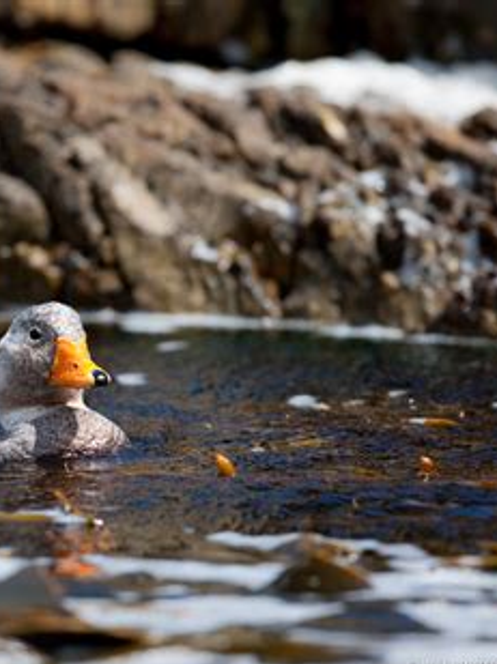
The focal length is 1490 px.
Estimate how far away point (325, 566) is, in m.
5.496
